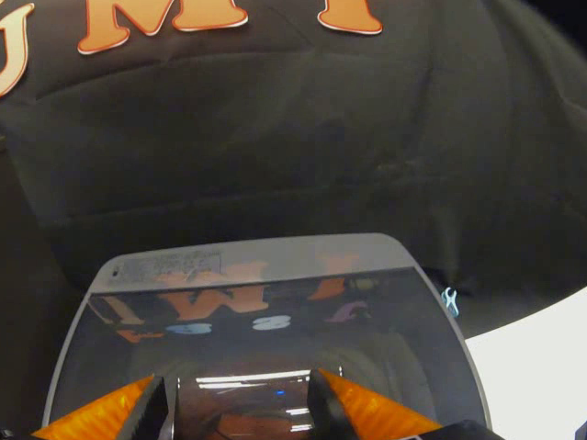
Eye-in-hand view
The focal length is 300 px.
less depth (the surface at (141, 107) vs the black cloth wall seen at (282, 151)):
the surface at (141, 107)
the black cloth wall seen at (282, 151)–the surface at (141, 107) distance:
355 mm
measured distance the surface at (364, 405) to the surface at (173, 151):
682 mm
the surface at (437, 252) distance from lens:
1012 mm
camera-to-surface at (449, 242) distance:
997 mm
